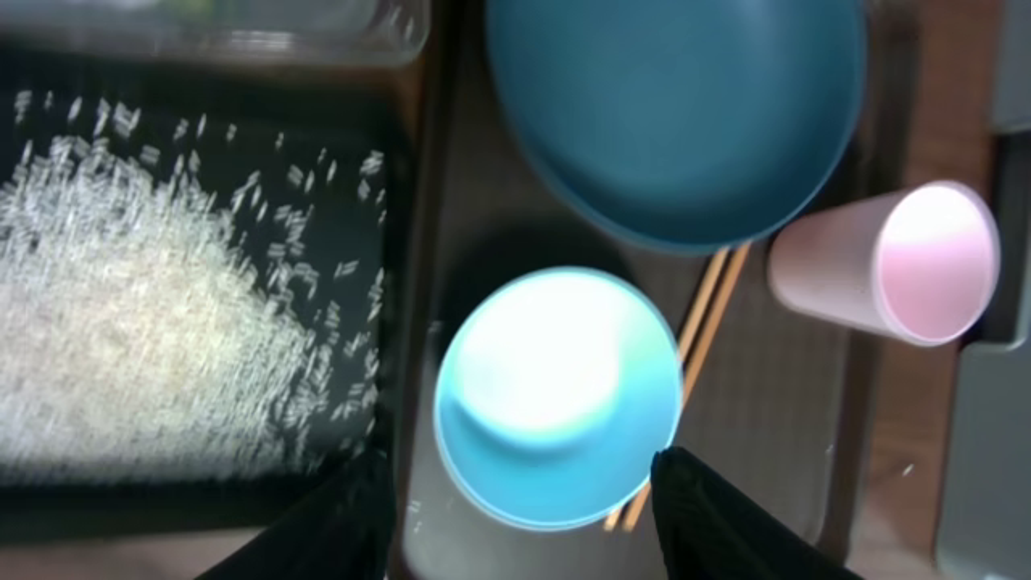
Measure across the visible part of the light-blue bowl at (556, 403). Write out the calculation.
True span ≈ 12.2 cm
Edges: (485, 513), (628, 284)
Apparent span = √((628 − 485)² + (513 − 284)²) = 270 px
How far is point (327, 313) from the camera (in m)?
0.26
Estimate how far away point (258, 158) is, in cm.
24.3
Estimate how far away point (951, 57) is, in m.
0.35
